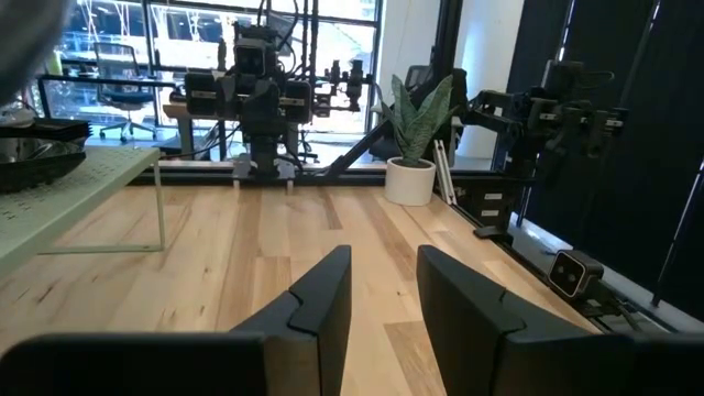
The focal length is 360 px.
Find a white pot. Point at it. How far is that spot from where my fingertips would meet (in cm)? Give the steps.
Where the fingertips would meet: pixel (387, 264), depth: about 11.0 cm
White pot: pixel (409, 180), depth: about 67.9 cm
Forward = object depth - fingertip depth = 67.9 - 11.0 = 56.9 cm
Right of the fingertips: about 9.5 cm
Down from the fingertips: about -5.9 cm
Distance = sqrt(forward^2 + right^2 + down^2) = sqrt(56.9^2 + 9.5^2 + (-5.9)^2) = 58.0 cm
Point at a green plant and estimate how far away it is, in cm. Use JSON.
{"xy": [416, 122], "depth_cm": 64.7}
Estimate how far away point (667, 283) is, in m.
1.79
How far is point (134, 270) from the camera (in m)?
0.42
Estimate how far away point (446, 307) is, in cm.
8.2
